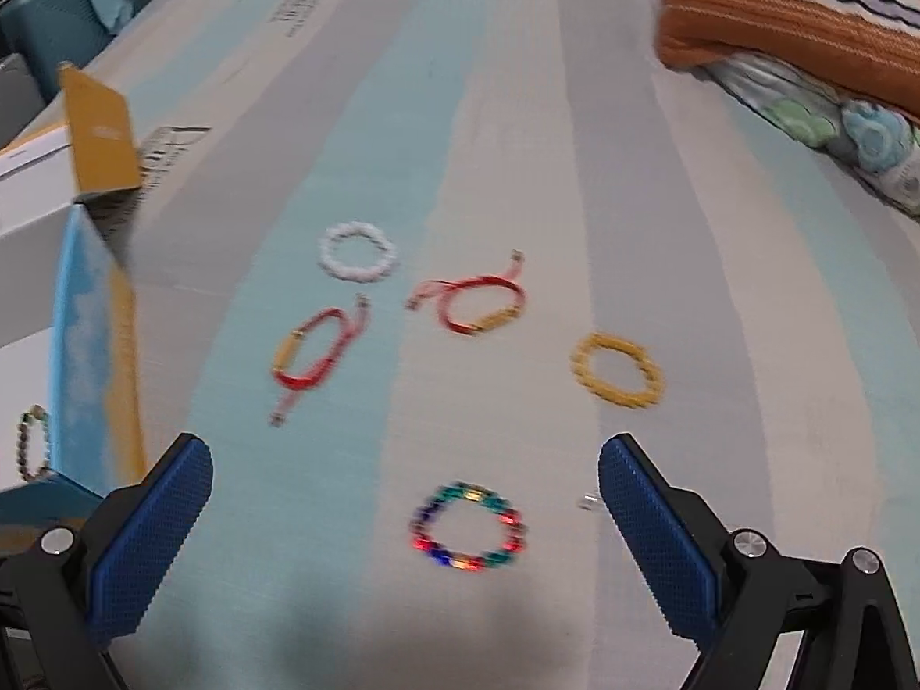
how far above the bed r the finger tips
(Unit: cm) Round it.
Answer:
18 centimeters.
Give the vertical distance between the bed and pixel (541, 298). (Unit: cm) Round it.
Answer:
0 centimeters.
